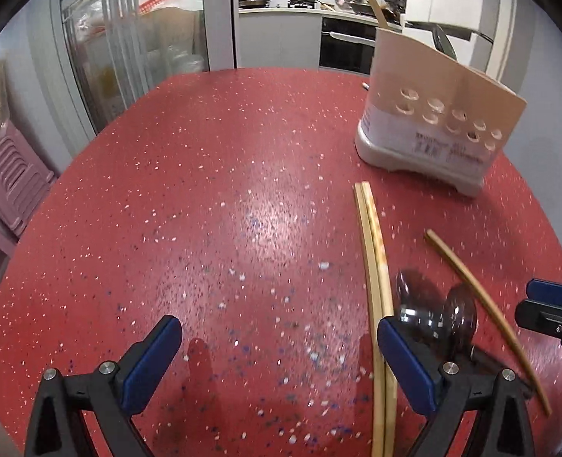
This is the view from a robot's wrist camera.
Along the camera's viewing axis, the spot at pixel <100, 307> is 123 mm out.
Comparing the spot at pixel <335, 55> with the spot at pixel <216, 388>, the nearer to the camera is the spot at pixel <216, 388>.
A straight line from the spot at pixel <324, 199> to the spot at pixel <216, 388> would be 152 mm long.
The spot at pixel <324, 199> lies at roughly 185 mm from the camera.
Seen from the camera, the spot at pixel <422, 114> lies at a depth of 159 mm.
By my estimate, the spot at pixel <178, 417> is 86 mm from the camera.
The spot at pixel <335, 55> and the spot at pixel <178, 417> are 2089 mm apart.
The spot at pixel <422, 114> and the spot at pixel <100, 307> sit about 291 mm from each other.
